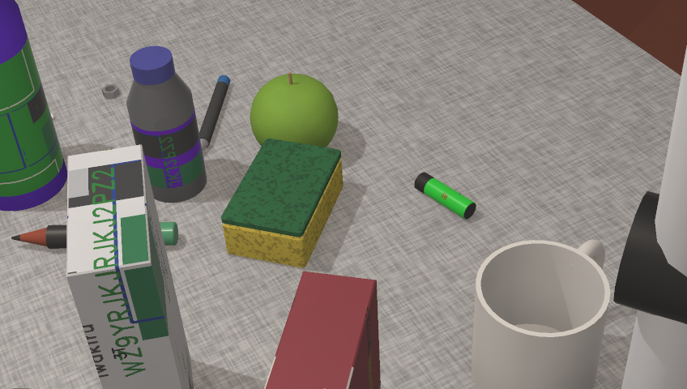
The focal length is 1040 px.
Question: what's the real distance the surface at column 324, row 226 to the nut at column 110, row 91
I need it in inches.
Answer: 10.3 inches.

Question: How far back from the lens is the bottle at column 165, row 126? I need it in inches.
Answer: 29.4 inches.

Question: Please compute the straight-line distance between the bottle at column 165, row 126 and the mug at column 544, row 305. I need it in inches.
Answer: 11.6 inches.

